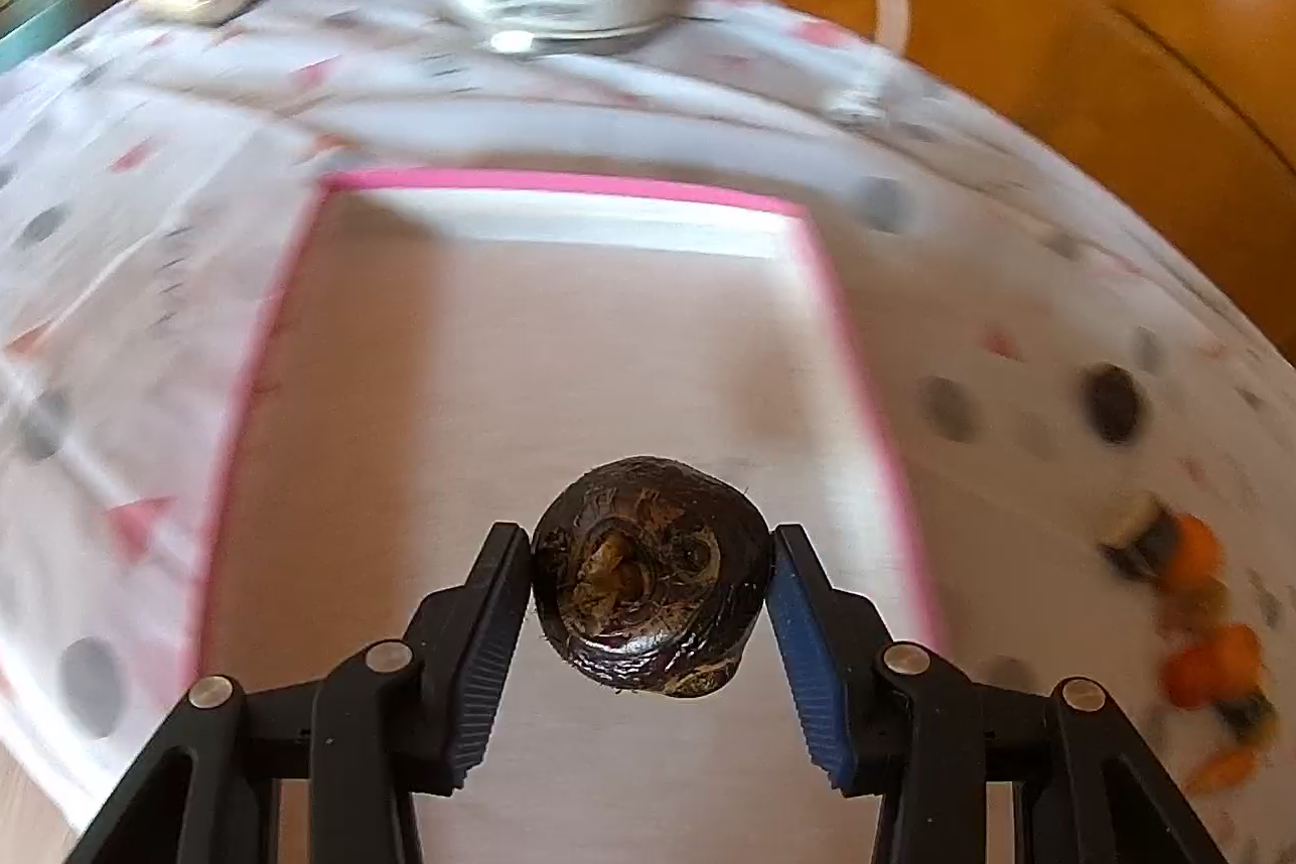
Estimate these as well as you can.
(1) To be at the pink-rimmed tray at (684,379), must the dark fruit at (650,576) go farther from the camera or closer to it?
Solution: Farther.
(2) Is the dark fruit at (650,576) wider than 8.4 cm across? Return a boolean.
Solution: False
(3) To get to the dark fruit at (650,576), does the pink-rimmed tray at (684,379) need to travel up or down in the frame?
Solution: Down.
